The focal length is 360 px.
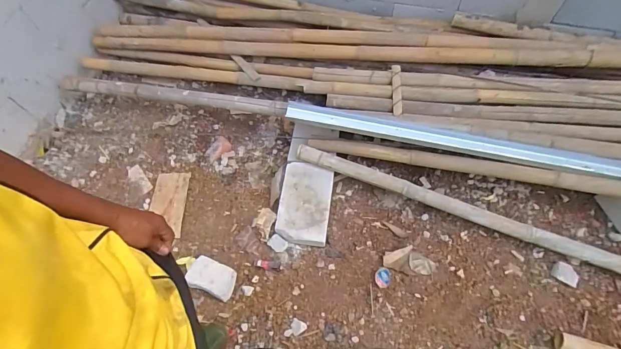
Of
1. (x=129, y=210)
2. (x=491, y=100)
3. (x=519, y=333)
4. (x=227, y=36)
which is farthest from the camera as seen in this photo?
(x=227, y=36)

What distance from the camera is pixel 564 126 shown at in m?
1.345

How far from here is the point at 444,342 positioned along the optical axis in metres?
1.221

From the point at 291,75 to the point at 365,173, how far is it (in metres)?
0.617

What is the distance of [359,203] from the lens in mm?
1460

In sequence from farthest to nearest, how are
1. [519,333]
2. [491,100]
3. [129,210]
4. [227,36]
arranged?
[227,36]
[491,100]
[519,333]
[129,210]

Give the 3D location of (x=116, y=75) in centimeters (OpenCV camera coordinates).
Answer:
(-96.2, -49.3, 176.8)

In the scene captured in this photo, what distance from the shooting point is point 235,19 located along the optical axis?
1.766 metres

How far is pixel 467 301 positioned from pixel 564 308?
0.320m

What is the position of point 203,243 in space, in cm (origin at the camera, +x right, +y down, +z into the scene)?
(-41.9, 26.9, 139.2)

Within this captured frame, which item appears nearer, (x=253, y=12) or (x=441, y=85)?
(x=441, y=85)

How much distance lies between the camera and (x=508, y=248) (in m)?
1.342

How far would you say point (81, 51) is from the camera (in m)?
1.737

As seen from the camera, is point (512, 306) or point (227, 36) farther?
point (227, 36)

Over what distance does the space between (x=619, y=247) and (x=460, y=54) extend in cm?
94.1

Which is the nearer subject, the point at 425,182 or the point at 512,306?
the point at 512,306

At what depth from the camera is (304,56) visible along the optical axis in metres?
1.611

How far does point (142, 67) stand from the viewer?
1.724 metres

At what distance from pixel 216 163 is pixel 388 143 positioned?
73.6 cm

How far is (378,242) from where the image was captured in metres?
1.372

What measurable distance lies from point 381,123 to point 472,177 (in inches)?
17.18

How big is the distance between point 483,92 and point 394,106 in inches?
13.79

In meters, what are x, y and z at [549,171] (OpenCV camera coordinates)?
(0.845, -0.010, 1.262)
